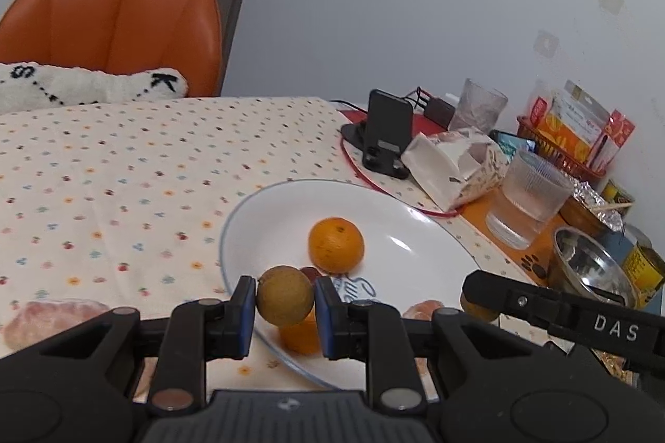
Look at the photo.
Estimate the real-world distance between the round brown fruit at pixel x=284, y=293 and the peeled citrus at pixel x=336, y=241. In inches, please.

5.5

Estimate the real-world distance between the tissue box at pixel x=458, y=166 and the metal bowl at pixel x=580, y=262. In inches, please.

8.4

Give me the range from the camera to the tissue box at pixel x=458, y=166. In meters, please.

0.408

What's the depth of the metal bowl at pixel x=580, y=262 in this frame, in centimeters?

38.1

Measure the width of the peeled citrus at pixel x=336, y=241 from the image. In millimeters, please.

41

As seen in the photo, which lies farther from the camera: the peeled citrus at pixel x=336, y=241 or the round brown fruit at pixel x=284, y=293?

peeled citrus

